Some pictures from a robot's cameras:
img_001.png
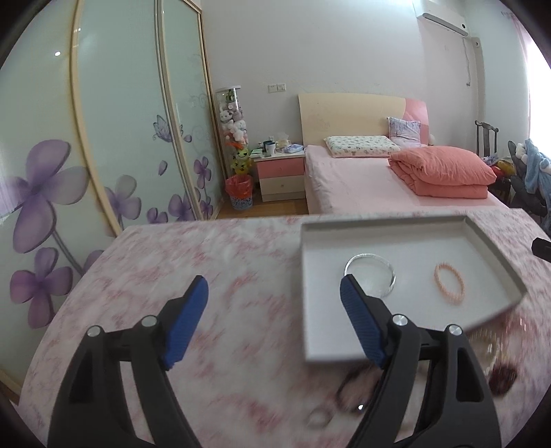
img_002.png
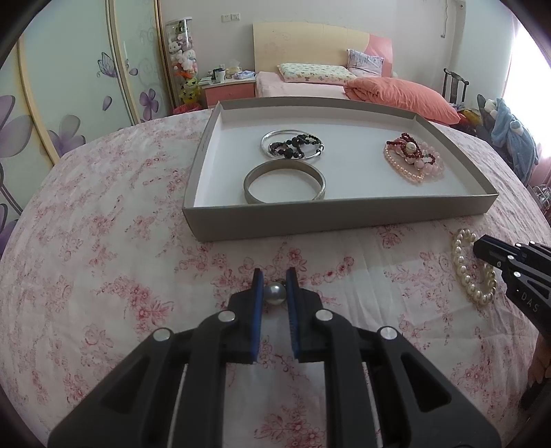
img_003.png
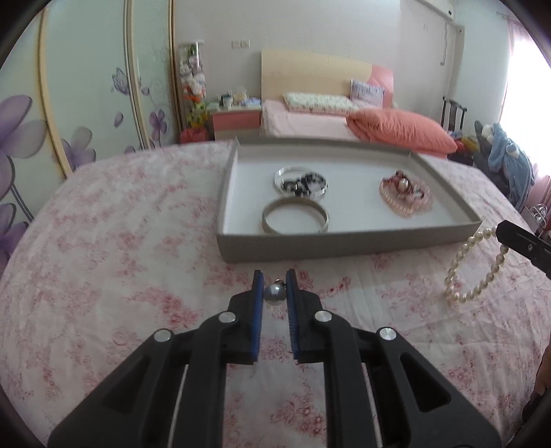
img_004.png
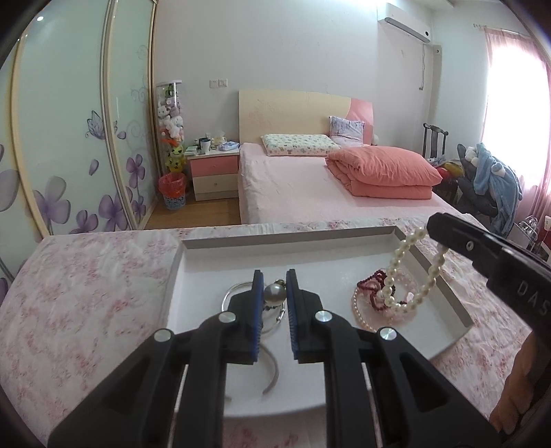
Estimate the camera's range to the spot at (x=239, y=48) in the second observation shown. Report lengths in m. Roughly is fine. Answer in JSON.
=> {"estimate_m": 1.5}
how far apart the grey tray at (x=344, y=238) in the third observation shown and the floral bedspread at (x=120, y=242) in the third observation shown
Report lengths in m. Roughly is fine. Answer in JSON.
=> {"estimate_m": 0.2}
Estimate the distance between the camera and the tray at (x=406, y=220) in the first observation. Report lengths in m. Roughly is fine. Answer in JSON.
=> {"estimate_m": 0.3}
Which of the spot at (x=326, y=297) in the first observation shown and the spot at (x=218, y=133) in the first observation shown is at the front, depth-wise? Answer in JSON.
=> {"estimate": "spot at (x=326, y=297) in the first observation shown"}
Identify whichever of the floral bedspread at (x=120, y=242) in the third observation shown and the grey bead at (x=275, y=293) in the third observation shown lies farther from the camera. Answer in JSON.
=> {"estimate": "floral bedspread"}
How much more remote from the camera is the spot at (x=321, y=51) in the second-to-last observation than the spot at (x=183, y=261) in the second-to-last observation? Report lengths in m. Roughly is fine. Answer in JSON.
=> {"estimate_m": 1.4}
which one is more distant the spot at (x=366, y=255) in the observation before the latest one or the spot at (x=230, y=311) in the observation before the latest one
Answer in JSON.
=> {"estimate": "spot at (x=366, y=255) in the observation before the latest one"}
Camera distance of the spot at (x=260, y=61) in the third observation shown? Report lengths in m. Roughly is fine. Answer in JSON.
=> {"estimate_m": 1.6}
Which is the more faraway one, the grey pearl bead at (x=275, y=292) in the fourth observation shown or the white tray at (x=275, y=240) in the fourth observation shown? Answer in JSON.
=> {"estimate": "white tray"}
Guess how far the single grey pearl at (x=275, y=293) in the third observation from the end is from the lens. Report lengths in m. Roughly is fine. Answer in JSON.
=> {"estimate_m": 0.1}
